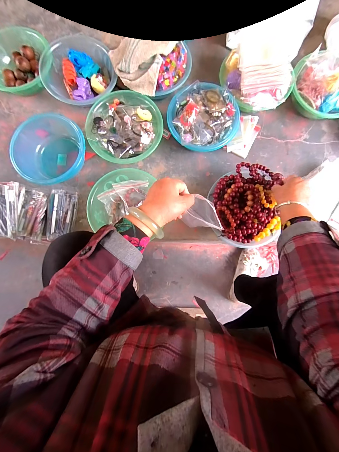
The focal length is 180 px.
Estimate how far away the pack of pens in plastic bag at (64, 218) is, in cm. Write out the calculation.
Edge pixels: (58, 189), (54, 239)
Real size ≈ 16.2 cm
Size in the image = √((58 − 54)² + (239 − 189)²) = 50 px
Distance = focal length × real size / size in the image = 180 × 16.2 / 50 = 58.3 cm
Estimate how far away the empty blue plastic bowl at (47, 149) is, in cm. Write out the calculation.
Edge pixels: (8, 149), (85, 148)
Real size ≈ 24.6 cm
Size in the image = √((85 − 8)² + (149 − 148)²) = 77 px
Distance = focal length × real size / size in the image = 180 × 24.6 / 77 = 57.5 cm
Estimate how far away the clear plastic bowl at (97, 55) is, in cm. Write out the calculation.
Edge pixels: (39, 77), (117, 77)
Real size ≈ 26.6 cm
Size in the image = 117 − 39 = 78 px
Distance = focal length × real size / size in the image = 180 × 26.6 / 78 = 61.4 cm
